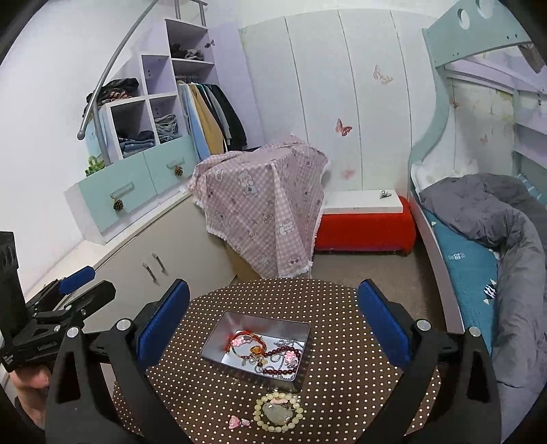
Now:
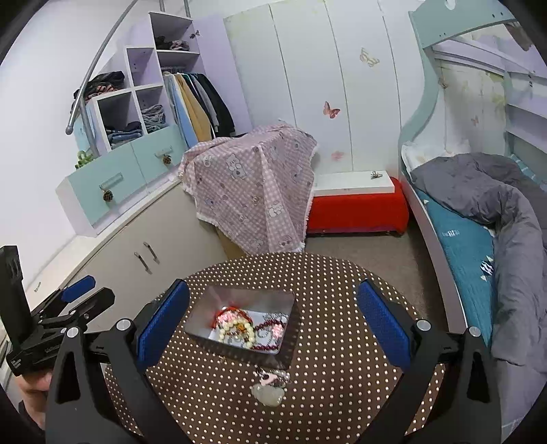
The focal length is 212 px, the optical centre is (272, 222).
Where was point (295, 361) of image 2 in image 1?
[306, 385]
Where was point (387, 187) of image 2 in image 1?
[395, 207]
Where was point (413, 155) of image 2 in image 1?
[422, 175]
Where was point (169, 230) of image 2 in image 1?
[178, 243]
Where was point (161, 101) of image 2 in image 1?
[174, 111]
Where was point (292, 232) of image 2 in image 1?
[301, 251]
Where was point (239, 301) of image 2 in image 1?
[253, 326]
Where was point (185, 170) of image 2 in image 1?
[196, 183]
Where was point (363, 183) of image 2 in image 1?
[372, 202]
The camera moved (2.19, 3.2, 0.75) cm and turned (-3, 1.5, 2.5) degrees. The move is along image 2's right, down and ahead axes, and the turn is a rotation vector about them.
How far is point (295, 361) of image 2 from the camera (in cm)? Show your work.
Same point in image 1: (306, 385)
Lens distortion: too large to triangulate
Depth by eye ≈ 24.3 cm
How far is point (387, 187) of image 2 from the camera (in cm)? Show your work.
Same point in image 1: (395, 207)
Lens distortion: too large to triangulate
Depth by eye ≈ 120.7 cm
